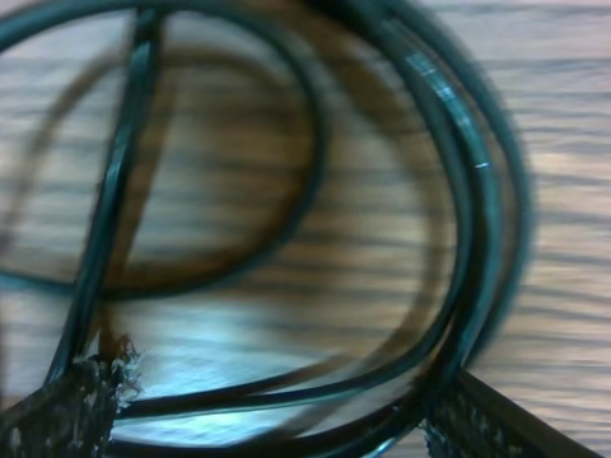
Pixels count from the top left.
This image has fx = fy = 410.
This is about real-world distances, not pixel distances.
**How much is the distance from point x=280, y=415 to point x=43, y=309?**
6.1 cm

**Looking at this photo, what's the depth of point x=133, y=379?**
9.5 cm

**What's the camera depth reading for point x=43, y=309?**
8.9 cm

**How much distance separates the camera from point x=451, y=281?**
9.6 cm

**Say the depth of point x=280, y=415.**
10.1 cm

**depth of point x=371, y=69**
8.2 cm

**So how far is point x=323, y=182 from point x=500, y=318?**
5.4 cm

